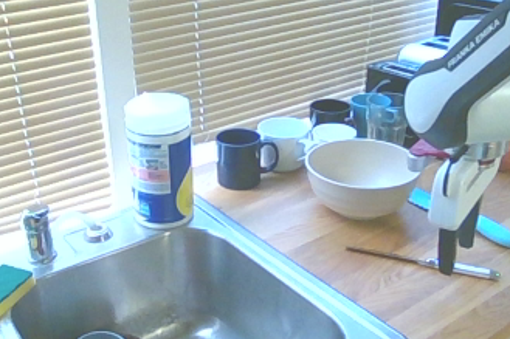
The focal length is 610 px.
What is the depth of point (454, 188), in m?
0.75
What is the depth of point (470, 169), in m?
0.76
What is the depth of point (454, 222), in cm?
75.6
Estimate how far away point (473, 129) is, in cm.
65.3
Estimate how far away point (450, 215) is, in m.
0.76
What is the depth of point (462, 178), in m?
0.74
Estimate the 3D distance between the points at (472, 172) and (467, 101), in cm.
19.0
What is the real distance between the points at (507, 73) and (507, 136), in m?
0.13
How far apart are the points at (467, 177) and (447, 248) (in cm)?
11.9
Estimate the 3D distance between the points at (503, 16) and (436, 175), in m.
0.26
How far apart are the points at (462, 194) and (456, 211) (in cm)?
2.3
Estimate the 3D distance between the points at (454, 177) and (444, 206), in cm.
3.9
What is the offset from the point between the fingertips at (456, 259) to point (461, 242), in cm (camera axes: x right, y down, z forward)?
2.0, -2.0, 2.9
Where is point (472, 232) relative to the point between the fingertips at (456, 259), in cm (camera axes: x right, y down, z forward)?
2.9, -3.6, 1.4
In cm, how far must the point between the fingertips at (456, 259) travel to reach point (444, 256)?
6.2
